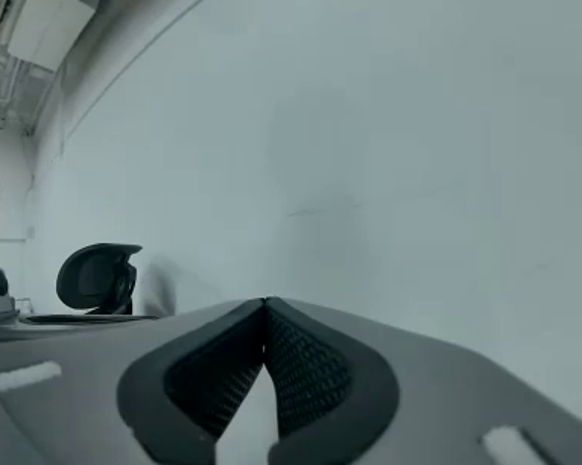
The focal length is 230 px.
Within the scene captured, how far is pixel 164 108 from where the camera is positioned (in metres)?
0.725

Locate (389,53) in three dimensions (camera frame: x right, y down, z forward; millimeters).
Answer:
(240, -399, 415)

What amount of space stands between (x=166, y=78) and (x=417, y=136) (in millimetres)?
928

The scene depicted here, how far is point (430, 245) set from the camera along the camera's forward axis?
1.422ft

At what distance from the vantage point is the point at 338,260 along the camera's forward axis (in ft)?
1.687

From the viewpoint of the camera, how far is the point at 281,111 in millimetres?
537

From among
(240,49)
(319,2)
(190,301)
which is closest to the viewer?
(319,2)

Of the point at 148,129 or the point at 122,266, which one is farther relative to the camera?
the point at 148,129

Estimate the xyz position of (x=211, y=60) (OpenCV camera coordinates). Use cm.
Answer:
(-26.5, -58.2, 61.7)

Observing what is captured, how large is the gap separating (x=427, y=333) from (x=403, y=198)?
28.7 centimetres

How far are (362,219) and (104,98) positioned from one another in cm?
156.1

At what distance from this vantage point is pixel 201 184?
26.21 inches

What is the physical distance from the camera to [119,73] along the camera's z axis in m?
0.896

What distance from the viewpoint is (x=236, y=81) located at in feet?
1.917

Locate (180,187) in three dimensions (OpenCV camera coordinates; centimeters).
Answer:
(-37.2, -14.3, 70.8)

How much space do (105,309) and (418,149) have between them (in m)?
0.874

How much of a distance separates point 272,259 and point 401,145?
1.307 feet

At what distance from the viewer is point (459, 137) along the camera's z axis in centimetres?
38.7

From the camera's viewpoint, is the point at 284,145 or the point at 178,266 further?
the point at 178,266

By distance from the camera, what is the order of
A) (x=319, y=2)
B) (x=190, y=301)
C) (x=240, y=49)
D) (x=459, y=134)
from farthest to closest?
(x=190, y=301) > (x=240, y=49) > (x=319, y=2) > (x=459, y=134)

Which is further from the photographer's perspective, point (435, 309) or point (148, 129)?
point (148, 129)

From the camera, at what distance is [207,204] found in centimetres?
66.1

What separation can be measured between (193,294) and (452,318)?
2.299 feet
